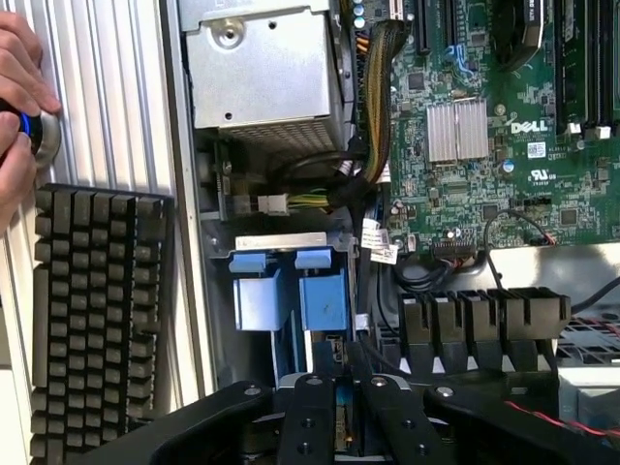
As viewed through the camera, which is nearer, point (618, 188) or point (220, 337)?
point (220, 337)

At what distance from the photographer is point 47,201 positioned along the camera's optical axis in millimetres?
339

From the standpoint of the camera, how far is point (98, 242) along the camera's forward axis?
0.335 metres

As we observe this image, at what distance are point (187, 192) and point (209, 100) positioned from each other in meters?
0.043

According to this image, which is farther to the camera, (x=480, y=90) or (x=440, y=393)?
(x=480, y=90)

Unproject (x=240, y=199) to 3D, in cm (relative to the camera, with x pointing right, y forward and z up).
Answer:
(-3.6, 20.1, 2.0)

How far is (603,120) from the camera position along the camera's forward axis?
10.69 inches

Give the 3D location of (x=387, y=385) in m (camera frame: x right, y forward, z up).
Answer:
(0.022, 0.107, -0.042)

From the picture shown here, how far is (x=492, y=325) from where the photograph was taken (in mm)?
237

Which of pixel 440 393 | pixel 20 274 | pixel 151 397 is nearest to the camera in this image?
pixel 440 393

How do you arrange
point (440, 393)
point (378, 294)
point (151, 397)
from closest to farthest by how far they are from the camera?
point (440, 393) < point (378, 294) < point (151, 397)

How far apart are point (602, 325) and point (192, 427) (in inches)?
12.81

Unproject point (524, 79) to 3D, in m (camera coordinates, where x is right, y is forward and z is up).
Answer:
(0.165, 0.289, 0.120)

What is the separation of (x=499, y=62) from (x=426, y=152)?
0.078 metres

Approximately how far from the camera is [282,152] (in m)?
0.255

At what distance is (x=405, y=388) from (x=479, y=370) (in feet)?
0.498

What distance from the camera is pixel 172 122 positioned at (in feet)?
0.564

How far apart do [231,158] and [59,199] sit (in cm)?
22.1

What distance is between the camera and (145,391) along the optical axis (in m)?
0.344

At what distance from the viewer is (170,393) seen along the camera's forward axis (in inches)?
14.93

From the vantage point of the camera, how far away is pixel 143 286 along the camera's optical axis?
33.6 centimetres

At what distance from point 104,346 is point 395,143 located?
1.032ft

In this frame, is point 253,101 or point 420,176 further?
point 420,176
